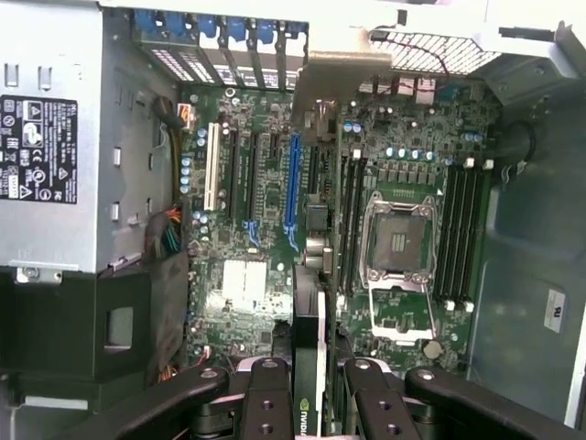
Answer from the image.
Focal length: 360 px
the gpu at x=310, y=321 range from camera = 12.5 cm
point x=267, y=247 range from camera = 37.8 cm
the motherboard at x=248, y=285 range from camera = 37.8 cm
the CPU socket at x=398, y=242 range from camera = 37.8 cm
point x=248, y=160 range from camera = 36.9 cm
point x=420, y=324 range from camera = 39.1 cm
